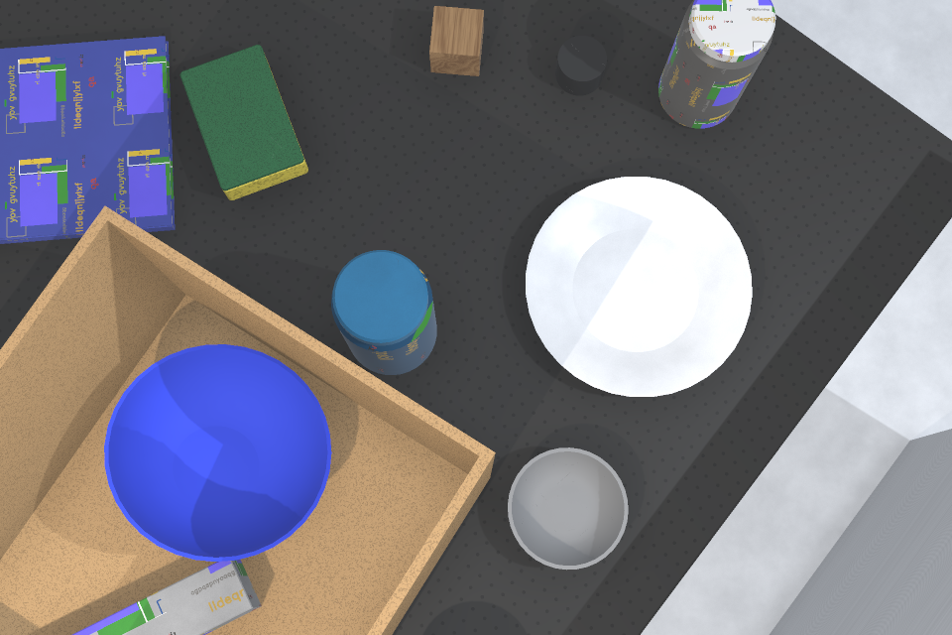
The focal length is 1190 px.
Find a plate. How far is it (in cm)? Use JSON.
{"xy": [639, 287], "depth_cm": 98.6}
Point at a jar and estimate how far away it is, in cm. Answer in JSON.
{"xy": [714, 59], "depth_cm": 88.9}
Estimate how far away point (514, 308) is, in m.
0.987
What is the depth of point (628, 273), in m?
0.989
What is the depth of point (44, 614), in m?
0.932
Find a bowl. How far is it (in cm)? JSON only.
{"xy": [217, 452], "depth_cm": 94.6}
